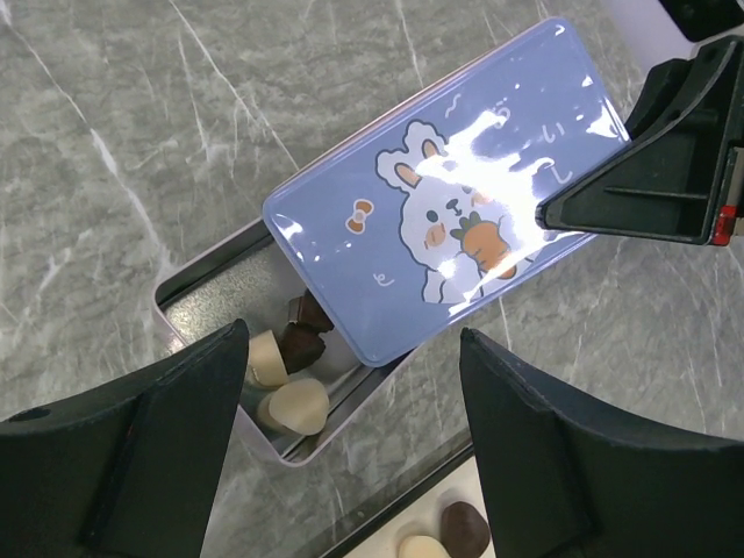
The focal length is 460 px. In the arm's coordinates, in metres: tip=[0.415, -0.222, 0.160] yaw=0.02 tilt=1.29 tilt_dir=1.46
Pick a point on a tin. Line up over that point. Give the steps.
Tin: at (216, 279)
Going straight down, the gripper lands at: (266, 388)
Error right in the picture ≈ -0.035 m
Error up in the picture ≈ 0.065 m
Picture right, in the arm's axes = (cos(yaw), sin(yaw)) = (cos(0.02), sin(0.02)) = (1.000, 0.020)
Picture up, in the arm's axes = (-sin(yaw), cos(yaw)) = (-0.020, 1.000)
Move = error right × picture right + error up × picture up = -0.035 × (1.000, 0.020) + 0.065 × (-0.020, 1.000) = (-0.036, 0.064) m
Goal = tip + move = (0.415, -0.222) + (-0.036, 0.064) = (0.379, -0.158) m
Length of the move = √((-0.036)² + 0.064²) = 0.073 m
Already lined up (within 0.02 m)? 0.073 ≥ 0.02, so no
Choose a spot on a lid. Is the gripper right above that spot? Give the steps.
Lid: at (442, 222)
Going straight down, the gripper lands at: (266, 388)
Error right in the picture ≈ 0.071 m
Error up in the picture ≈ 0.084 m
Picture right, in the arm's axes = (cos(yaw), sin(yaw)) = (cos(0.02), sin(0.02)) = (1.000, 0.020)
Picture up, in the arm's axes = (-sin(yaw), cos(yaw)) = (-0.020, 1.000)
Move = error right × picture right + error up × picture up = 0.071 × (1.000, 0.020) + 0.084 × (-0.020, 1.000) = (0.069, 0.085) m
Goal = tip + move = (0.415, -0.222) + (0.069, 0.085) = (0.484, -0.137) m
Length of the move = √(0.069² + 0.085²) = 0.109 m
Lined up (within 0.02 m)? 0.109 ≥ 0.02, so no
